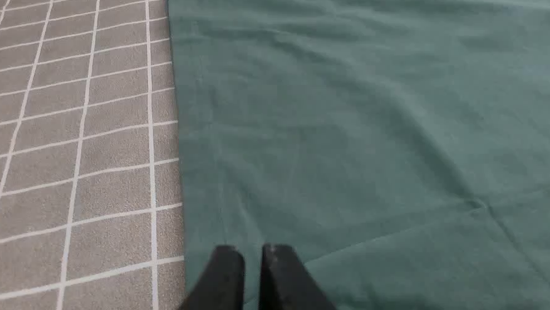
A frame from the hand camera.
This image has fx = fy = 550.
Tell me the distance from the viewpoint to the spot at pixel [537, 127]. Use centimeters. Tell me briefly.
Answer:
Relative to the camera, the spot at pixel [537, 127] sits at a depth of 33.1 cm.
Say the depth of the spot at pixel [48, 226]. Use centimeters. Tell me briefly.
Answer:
The distance between the lens and the spot at pixel [48, 226] is 31.0 cm.
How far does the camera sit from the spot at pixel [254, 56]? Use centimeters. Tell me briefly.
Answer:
The spot at pixel [254, 56] sits 41.9 cm from the camera.
